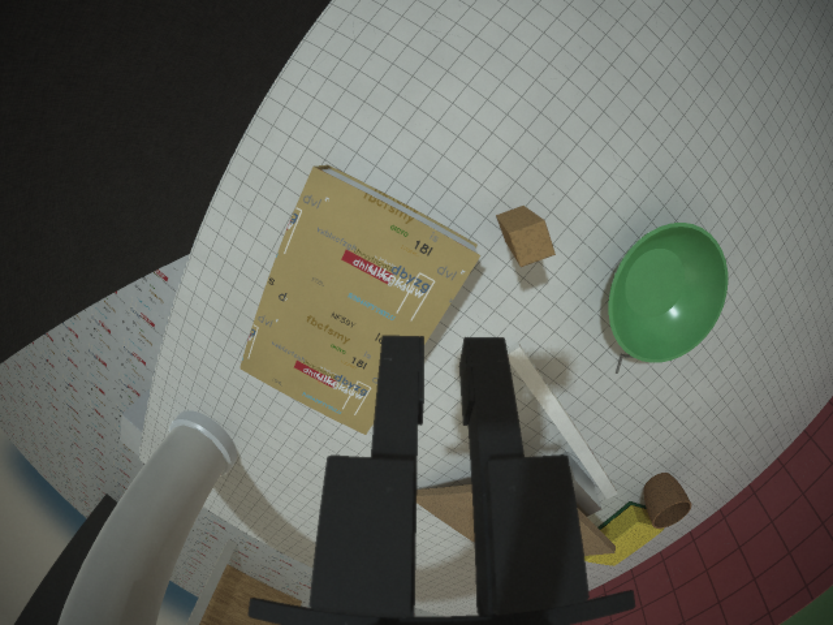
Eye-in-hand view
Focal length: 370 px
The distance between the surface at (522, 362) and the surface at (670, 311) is 136 mm.
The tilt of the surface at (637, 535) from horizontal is 0°.
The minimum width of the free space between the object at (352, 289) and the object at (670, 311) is 94 mm.
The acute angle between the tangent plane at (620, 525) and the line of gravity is 1°.
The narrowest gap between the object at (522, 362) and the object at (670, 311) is 70 mm.
